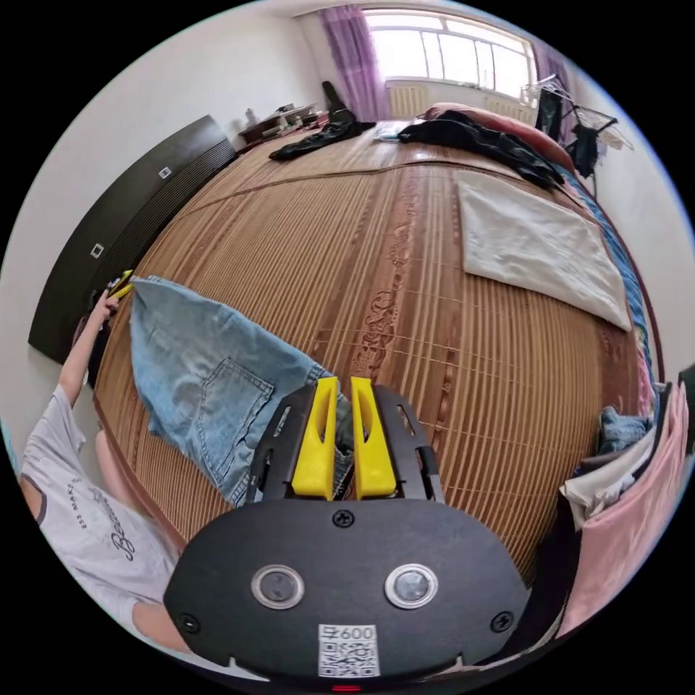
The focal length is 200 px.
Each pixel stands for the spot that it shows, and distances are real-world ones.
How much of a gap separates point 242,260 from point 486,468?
85.8 cm

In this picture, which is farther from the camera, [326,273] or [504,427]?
[326,273]

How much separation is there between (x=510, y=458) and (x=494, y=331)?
24.2cm

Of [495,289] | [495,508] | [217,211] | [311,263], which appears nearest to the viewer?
[495,508]

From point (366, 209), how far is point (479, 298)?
436 millimetres

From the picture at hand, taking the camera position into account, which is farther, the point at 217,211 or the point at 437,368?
the point at 217,211

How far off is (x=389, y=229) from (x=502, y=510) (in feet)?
2.243

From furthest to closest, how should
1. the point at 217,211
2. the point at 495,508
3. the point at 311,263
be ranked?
1. the point at 217,211
2. the point at 311,263
3. the point at 495,508

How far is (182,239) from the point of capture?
84.1cm

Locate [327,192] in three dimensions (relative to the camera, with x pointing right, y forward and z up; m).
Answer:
(-0.077, 0.632, 0.624)

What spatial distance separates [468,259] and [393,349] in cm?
27.8

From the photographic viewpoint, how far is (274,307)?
499 millimetres

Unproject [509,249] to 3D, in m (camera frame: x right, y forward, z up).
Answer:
(0.387, 0.361, 0.259)

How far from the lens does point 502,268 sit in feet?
1.184

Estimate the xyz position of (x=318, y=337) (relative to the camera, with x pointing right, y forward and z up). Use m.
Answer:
(-0.062, 0.433, 0.042)

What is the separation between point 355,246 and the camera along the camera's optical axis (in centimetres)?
49.8

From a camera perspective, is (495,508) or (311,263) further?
(311,263)

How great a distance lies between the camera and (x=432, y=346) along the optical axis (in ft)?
1.204

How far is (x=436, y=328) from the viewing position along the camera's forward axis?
375 mm

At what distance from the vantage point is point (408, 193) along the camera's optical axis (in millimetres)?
518

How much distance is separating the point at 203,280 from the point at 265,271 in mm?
313

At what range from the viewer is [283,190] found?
72.0 centimetres

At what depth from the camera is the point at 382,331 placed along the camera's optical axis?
0.401 metres
